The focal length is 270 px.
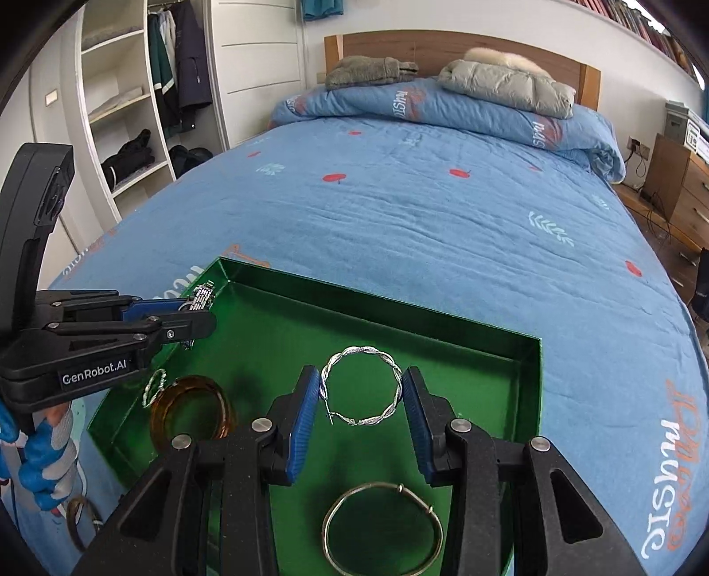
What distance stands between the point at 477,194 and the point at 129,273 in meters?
0.591

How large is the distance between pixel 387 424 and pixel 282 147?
0.779m

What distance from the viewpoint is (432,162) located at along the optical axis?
0.533 m

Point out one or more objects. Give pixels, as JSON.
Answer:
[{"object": "amber bangle", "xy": [191, 413]}, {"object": "twisted silver bangle", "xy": [361, 386]}, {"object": "thin hoop", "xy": [383, 527]}]

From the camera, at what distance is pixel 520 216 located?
0.371 meters

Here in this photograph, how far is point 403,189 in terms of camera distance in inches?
16.54

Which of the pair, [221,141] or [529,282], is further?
[221,141]

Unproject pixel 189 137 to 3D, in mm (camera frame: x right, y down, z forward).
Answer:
(-994, -959, 1138)

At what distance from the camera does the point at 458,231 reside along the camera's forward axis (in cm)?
33.4

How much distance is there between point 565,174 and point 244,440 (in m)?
0.937

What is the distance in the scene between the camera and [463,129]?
2.695 feet

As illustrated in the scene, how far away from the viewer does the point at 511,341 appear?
0.178 m

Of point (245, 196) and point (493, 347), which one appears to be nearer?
point (493, 347)

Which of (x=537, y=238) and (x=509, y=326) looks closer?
(x=509, y=326)

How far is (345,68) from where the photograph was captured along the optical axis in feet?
2.840

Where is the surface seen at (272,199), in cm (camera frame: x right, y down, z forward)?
(-14.7, -17.2, 41.6)

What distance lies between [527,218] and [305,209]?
349 millimetres

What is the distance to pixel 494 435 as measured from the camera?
154mm
